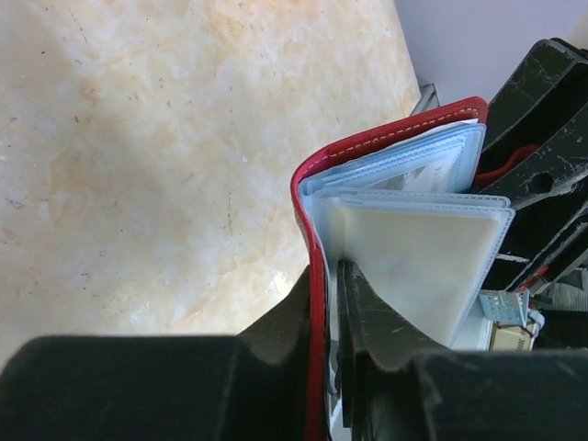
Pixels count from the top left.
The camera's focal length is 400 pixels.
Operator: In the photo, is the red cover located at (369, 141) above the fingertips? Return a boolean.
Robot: true
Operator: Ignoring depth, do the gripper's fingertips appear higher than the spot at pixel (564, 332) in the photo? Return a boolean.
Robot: true
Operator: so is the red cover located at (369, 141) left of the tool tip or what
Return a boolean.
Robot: false
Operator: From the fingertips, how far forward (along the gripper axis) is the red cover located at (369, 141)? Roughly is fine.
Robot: about 2 cm
